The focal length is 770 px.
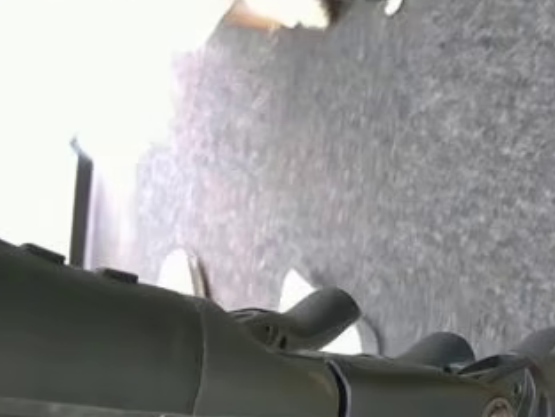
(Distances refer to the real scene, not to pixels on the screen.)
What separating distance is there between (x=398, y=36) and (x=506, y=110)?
25.2 cm

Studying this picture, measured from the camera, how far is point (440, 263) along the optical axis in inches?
35.32

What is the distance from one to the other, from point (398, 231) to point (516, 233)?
9.32 inches

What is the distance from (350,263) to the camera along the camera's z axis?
1.10m

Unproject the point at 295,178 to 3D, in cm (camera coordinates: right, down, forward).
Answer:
(3.4, -5.0, 127.9)

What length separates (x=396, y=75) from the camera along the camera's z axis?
38.81 inches

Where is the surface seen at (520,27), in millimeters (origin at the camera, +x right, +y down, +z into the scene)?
(253, -189, 758)

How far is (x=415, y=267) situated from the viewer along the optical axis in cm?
94.6

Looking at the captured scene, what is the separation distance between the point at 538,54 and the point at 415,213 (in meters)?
0.28

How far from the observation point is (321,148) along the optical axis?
3.919 feet

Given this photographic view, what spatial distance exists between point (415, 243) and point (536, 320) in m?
0.23

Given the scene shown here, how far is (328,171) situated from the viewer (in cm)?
116.9

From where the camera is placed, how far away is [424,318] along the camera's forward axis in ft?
3.05

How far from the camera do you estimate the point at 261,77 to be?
4.670ft

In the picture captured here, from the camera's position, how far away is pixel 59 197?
259.8cm

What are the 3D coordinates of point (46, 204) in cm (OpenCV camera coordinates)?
(-69.9, -1.8, 258.3)

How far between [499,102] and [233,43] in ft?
2.82
